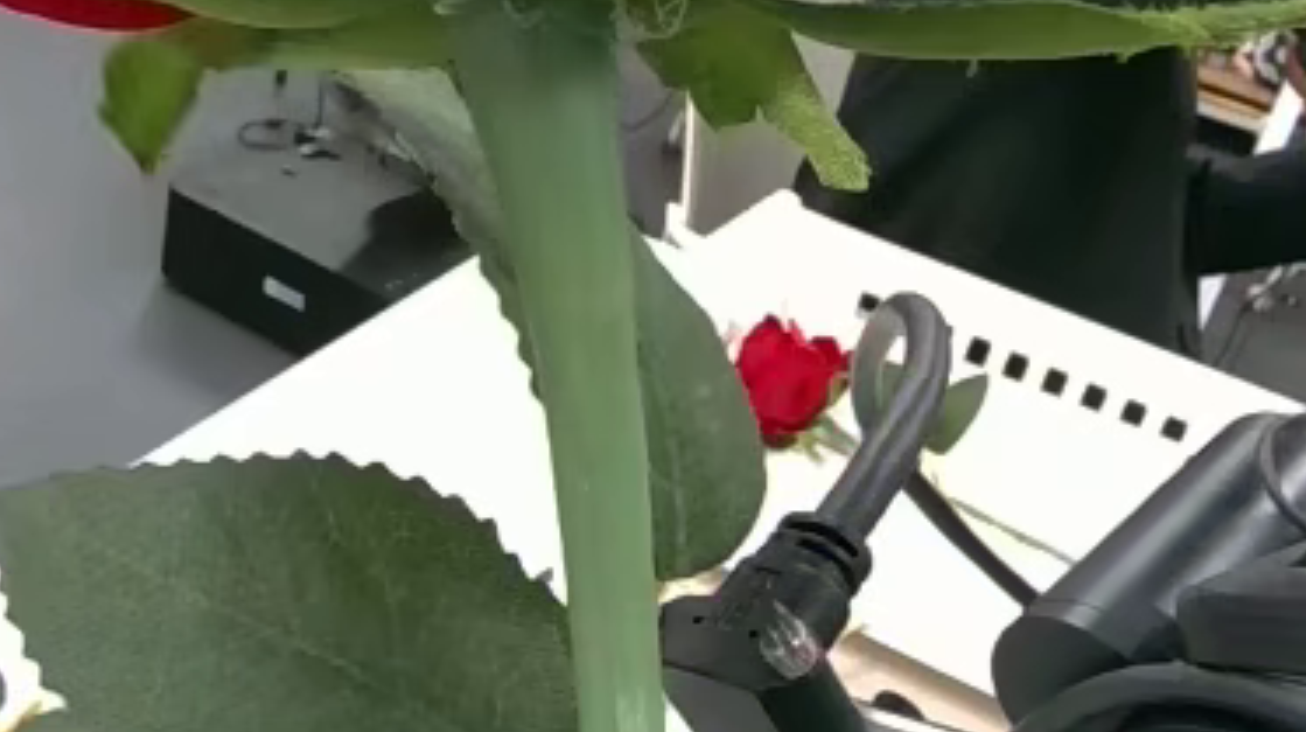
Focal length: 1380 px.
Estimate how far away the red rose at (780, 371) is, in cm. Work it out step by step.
Physical size ≈ 6.3 cm
Edges: (745, 336), (822, 413)
Size in pixels = √((822 − 745)² + (413 − 336)²) = 109 px
Distance = focal length × physical size / size in pixels = 1380 × 6.3 / 109 = 79.8 cm
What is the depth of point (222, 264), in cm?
233.8
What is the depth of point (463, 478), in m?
0.73
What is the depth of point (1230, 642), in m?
0.21
